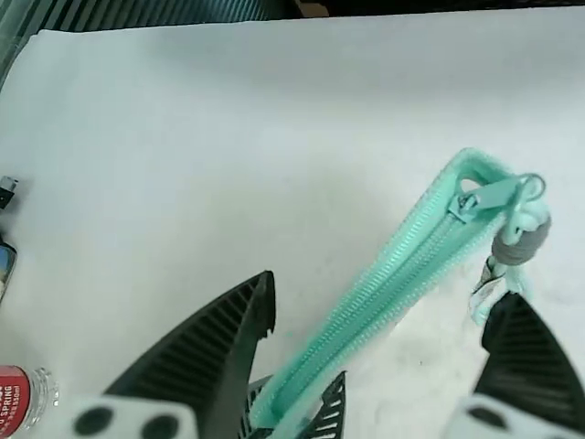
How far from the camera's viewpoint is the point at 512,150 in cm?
33.2

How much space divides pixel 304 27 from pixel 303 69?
5.3cm

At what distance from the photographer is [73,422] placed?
0.234 ft

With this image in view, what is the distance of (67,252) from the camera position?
447 millimetres

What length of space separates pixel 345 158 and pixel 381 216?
66 mm

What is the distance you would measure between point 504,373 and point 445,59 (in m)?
0.352

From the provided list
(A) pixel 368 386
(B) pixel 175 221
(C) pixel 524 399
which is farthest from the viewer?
(B) pixel 175 221

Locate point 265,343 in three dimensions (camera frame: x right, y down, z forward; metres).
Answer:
(-0.031, 0.103, 0.345)

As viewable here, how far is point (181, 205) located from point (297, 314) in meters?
0.168

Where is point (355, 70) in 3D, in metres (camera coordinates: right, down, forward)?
(0.052, -0.145, 0.402)

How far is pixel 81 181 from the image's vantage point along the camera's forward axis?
0.475 metres

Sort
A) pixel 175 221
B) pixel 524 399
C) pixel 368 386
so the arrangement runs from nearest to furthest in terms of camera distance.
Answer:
1. pixel 524 399
2. pixel 368 386
3. pixel 175 221

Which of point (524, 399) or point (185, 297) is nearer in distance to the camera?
point (524, 399)

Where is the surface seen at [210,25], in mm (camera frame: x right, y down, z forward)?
(-107, -229, 486)

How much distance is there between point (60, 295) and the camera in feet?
1.413

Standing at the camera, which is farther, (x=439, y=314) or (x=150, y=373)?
(x=439, y=314)

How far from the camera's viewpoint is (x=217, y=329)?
0.336 ft

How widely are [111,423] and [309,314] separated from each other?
276mm

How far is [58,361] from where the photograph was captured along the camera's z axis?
1.329 ft

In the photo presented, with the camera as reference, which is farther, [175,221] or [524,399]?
[175,221]

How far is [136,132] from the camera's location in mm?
471

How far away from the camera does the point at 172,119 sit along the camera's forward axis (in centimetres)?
46.0

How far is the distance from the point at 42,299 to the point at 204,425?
0.443 meters
